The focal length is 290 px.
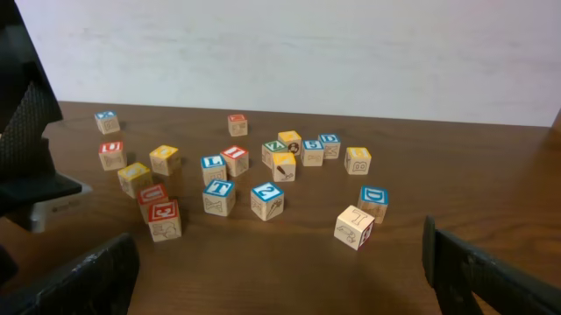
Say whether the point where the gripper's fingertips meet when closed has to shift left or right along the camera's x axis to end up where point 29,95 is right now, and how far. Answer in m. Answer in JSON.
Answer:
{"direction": "left", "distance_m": 0.115}

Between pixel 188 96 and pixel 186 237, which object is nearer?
pixel 186 237

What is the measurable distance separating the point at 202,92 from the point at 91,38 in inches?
9.20

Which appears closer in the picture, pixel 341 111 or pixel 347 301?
pixel 347 301

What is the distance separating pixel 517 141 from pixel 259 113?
1.685ft

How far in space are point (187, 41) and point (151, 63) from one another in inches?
3.63

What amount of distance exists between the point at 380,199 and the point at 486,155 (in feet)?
0.97

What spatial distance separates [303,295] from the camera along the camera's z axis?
0.856 feet

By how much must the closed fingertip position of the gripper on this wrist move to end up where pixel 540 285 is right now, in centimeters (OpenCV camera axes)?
(5.7, -0.7, -3.4)

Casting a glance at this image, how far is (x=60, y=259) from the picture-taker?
0.28m

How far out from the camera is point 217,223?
0.33m

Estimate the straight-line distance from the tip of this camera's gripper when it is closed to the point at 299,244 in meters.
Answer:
0.23

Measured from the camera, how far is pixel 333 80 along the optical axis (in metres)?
0.58

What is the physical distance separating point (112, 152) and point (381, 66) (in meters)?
0.50

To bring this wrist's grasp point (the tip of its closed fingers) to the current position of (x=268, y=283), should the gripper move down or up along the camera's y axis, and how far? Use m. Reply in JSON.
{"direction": "down", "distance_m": 0.087}

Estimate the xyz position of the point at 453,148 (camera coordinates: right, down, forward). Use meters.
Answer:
(0.318, -0.014, 0.511)

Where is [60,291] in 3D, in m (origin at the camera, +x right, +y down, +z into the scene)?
(-0.046, 0.029, 0.060)

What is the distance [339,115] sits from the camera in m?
0.62

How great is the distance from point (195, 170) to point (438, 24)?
50.7cm

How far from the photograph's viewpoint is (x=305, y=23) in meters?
0.53

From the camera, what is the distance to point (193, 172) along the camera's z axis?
0.42 metres

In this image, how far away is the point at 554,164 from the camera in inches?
18.84

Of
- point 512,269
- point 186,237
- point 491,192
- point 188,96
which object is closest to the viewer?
point 512,269

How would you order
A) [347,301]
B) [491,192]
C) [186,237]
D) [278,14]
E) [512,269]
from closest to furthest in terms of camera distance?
[512,269] < [347,301] < [186,237] < [491,192] < [278,14]

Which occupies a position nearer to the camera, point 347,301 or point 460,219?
point 347,301

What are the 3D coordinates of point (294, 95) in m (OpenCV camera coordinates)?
(0.036, -0.129, 0.605)

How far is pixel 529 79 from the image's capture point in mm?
566
